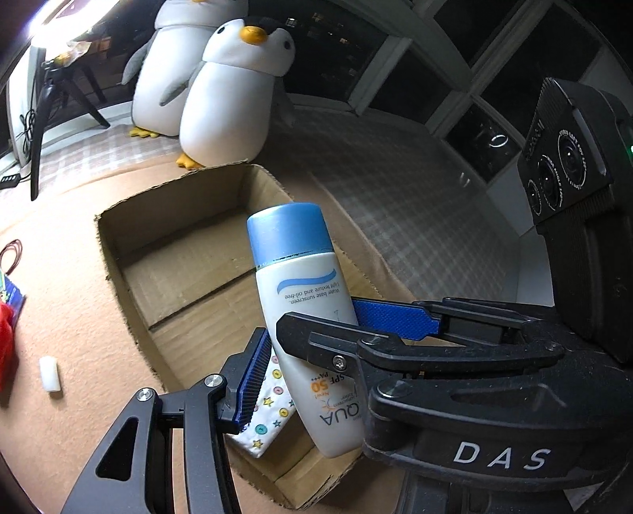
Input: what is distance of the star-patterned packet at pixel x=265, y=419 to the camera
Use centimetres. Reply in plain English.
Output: The range from the camera to the star-patterned packet at pixel x=265, y=419 is 14 cm.
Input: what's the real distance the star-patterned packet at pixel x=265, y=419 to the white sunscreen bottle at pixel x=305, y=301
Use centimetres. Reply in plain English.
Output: Measured point to point, the star-patterned packet at pixel x=265, y=419 and the white sunscreen bottle at pixel x=305, y=301 are 10 cm apart.
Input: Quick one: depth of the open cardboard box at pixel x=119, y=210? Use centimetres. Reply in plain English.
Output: Relative to the camera, the open cardboard box at pixel x=119, y=210 sits at a depth of 14 cm.
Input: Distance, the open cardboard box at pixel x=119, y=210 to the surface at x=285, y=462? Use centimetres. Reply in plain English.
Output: The vector from the open cardboard box at pixel x=119, y=210 to the surface at x=285, y=462 has a length of 24 cm.
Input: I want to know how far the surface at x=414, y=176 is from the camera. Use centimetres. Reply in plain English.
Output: The estimated depth of the surface at x=414, y=176 from the camera is 57 cm.
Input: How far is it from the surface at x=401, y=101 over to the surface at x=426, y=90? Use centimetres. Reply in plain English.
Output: The surface at x=401, y=101 and the surface at x=426, y=90 are 18 cm apart.
